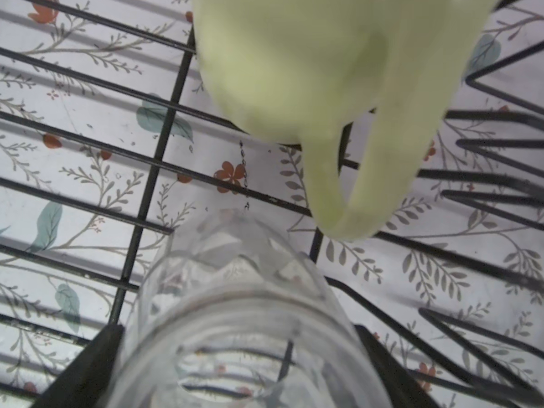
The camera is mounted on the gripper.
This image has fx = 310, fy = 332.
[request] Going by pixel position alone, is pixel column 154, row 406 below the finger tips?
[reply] Yes.
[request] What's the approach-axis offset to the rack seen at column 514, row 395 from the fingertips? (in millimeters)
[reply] ~36 millimeters.
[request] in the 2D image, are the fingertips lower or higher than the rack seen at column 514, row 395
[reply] Higher.
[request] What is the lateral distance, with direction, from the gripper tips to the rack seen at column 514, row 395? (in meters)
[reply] Right 0.150 meters.
